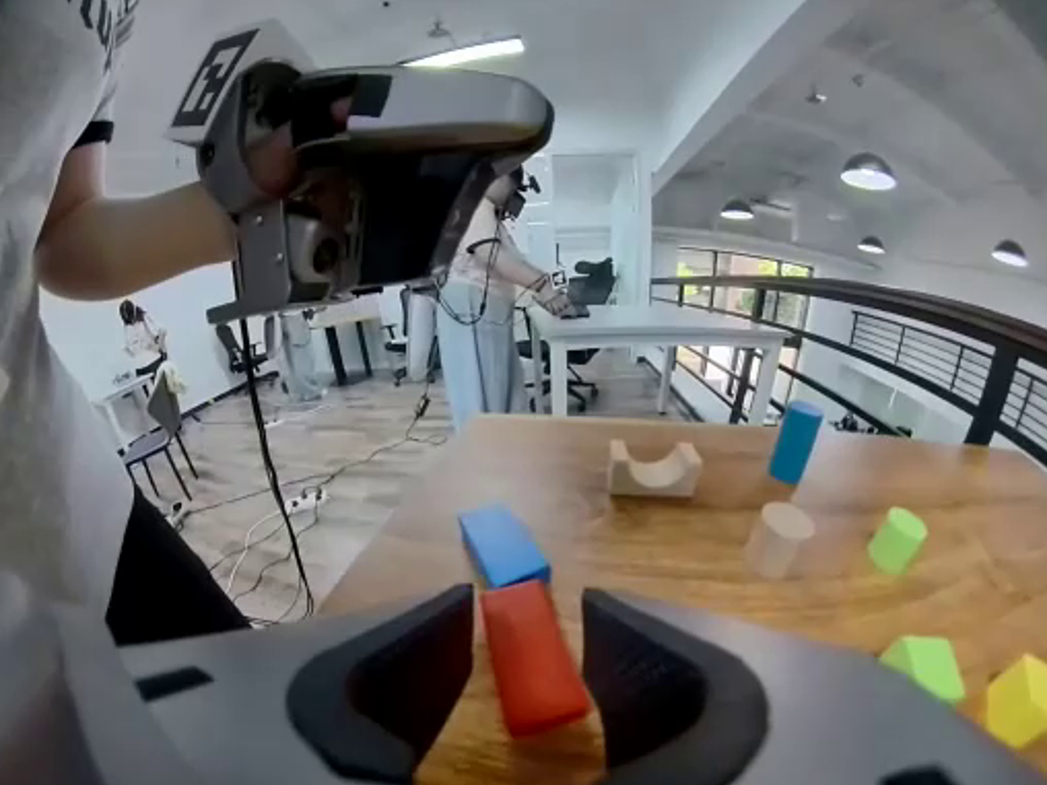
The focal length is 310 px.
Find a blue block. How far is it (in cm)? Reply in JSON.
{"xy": [505, 542], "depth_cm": 16.0}
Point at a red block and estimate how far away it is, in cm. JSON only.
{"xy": [534, 658], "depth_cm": 9.7}
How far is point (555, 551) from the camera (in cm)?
17.2
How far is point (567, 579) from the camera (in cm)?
15.3
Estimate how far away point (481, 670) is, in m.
0.112
